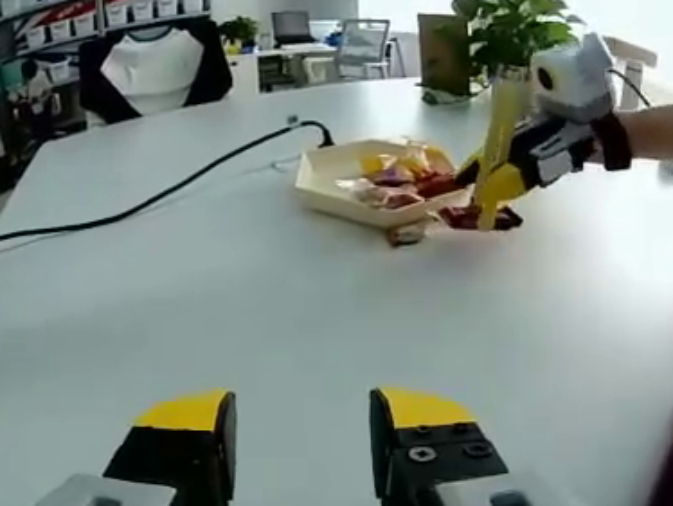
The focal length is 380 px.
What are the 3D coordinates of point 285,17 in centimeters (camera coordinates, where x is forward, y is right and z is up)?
(276.0, -40.8, 200.3)

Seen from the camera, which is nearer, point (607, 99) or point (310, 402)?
point (310, 402)

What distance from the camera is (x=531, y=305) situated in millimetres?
291

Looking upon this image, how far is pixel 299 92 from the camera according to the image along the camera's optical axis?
40.85 inches

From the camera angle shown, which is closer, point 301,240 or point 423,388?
point 423,388

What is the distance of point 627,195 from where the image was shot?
47.7 centimetres

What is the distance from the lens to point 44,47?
9.639 feet

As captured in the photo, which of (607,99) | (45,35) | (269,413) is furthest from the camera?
(45,35)

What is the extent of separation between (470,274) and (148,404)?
280mm

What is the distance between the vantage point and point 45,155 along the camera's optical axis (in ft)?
2.196

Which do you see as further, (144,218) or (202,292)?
(144,218)

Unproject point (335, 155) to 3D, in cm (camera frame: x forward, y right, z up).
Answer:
(51.0, 0.0, 13.3)

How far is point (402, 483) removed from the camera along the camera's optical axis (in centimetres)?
7.2

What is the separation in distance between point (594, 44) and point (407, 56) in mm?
3247

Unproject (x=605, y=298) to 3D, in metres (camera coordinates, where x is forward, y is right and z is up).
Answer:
(0.290, 0.254, -0.047)

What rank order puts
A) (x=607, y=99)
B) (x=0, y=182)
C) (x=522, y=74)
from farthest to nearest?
(x=0, y=182) > (x=522, y=74) > (x=607, y=99)

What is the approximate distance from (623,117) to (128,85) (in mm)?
1127

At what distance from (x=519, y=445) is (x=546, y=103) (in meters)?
0.305

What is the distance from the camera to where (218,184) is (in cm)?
49.0

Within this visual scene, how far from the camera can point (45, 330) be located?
0.250 metres

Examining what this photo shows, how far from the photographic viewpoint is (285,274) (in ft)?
1.079

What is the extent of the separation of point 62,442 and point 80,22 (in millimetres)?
4876

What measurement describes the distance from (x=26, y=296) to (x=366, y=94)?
0.951m
